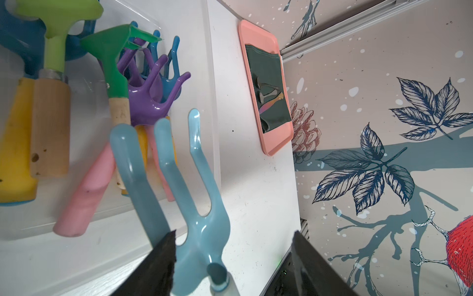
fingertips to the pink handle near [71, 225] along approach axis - 5 cm.
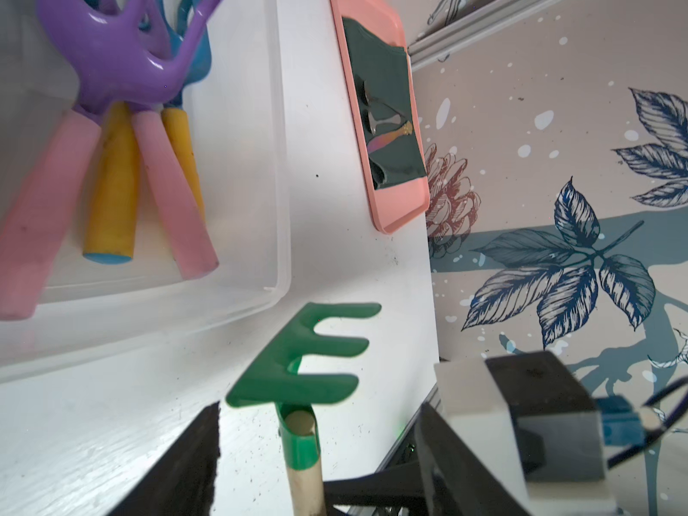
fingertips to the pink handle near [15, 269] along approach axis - 6 cm.
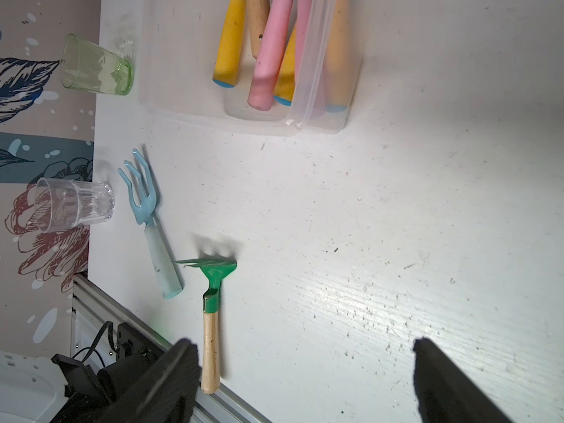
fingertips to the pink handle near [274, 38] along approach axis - 23 cm.
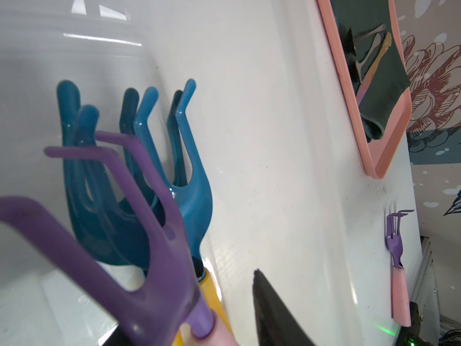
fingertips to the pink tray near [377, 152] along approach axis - 27 cm.
